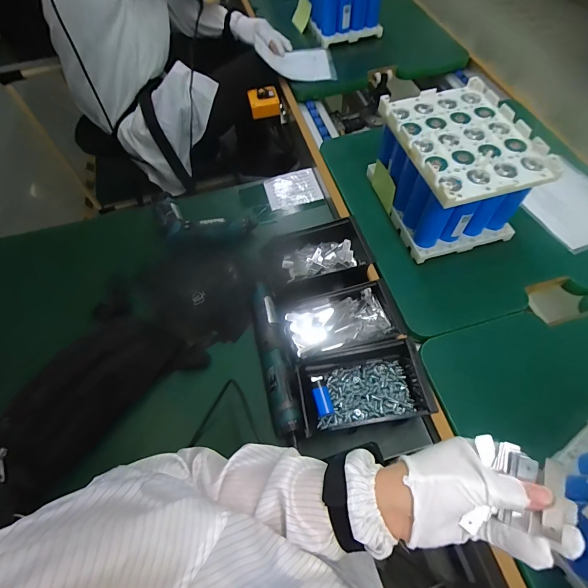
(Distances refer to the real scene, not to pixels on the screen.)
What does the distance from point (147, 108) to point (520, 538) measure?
1065mm

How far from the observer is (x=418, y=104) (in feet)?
1.840

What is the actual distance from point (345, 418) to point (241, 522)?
0.246 metres

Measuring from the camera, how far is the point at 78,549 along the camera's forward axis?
0.180 meters

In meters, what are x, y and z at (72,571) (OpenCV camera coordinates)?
(-0.113, 0.141, 0.172)

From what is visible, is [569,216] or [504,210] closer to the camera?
[504,210]

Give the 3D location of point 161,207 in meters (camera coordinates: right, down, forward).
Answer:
(-0.275, -0.179, 0.700)

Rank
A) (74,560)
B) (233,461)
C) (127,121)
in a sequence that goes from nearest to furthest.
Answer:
1. (74,560)
2. (233,461)
3. (127,121)

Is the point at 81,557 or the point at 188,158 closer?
the point at 81,557

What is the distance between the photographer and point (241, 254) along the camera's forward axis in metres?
0.631

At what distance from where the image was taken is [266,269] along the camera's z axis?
0.616 metres

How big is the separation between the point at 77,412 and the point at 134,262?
28.9 centimetres

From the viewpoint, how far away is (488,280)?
616 millimetres

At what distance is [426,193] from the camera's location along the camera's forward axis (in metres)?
0.506

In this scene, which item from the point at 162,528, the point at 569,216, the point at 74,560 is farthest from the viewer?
the point at 569,216

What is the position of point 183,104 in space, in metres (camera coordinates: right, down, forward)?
(-0.286, -0.490, 0.872)

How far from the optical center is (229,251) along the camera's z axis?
639 millimetres

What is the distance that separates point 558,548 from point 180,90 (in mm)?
1062

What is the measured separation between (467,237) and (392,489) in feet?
1.474

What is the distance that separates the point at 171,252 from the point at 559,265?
692 mm

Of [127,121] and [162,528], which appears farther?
[127,121]

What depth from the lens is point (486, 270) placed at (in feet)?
2.024

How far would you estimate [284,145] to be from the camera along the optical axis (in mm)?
925
